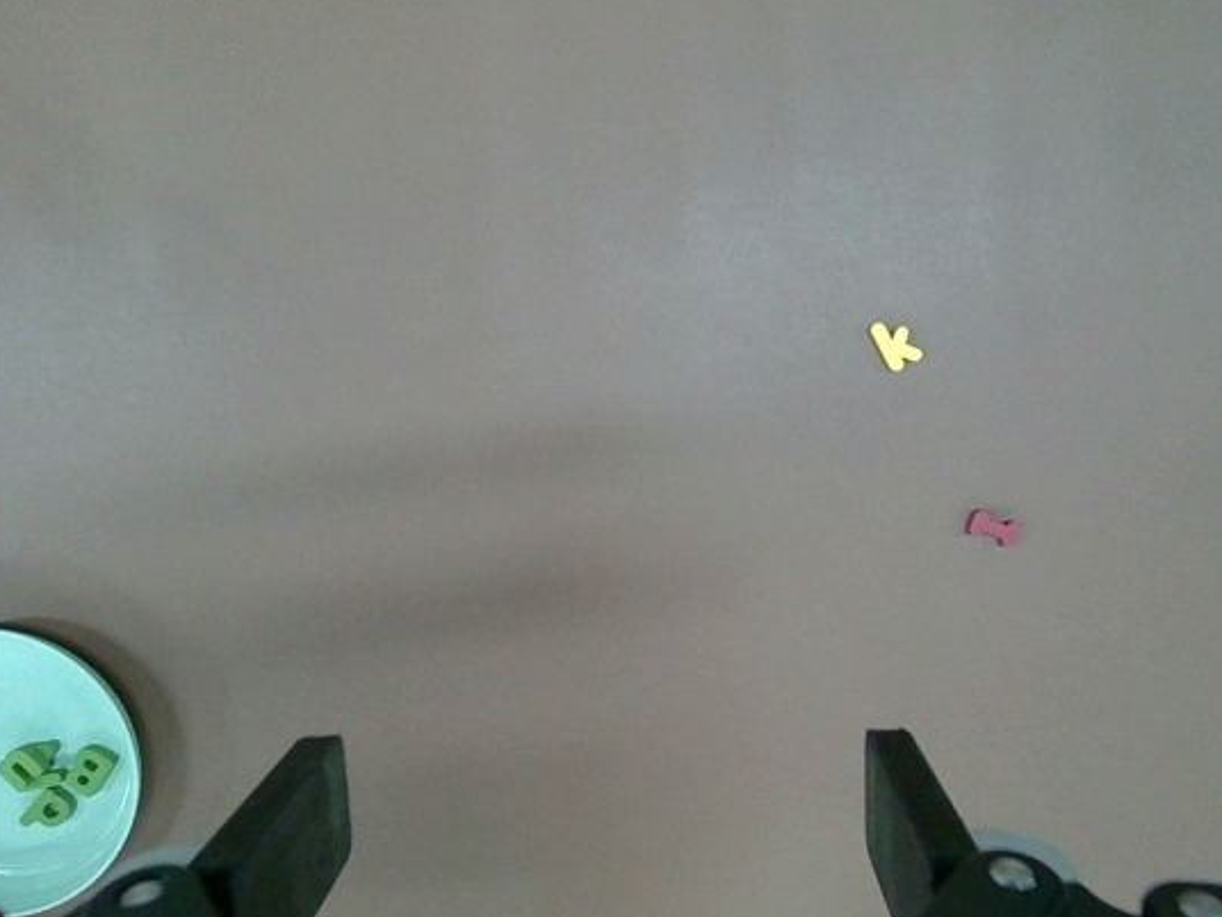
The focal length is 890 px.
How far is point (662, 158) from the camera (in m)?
0.559
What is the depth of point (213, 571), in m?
0.587
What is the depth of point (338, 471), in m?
0.580
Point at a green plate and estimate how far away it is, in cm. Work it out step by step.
Location: (10, 690)
Edge pixels: (36, 639), (36, 913)
Span in pixels = 913 - 639 = 274 px
Physical span ≈ 18.6 cm
Depth = focal length * physical span / span in pixels = 890 * 18.6 / 274 = 60.4 cm
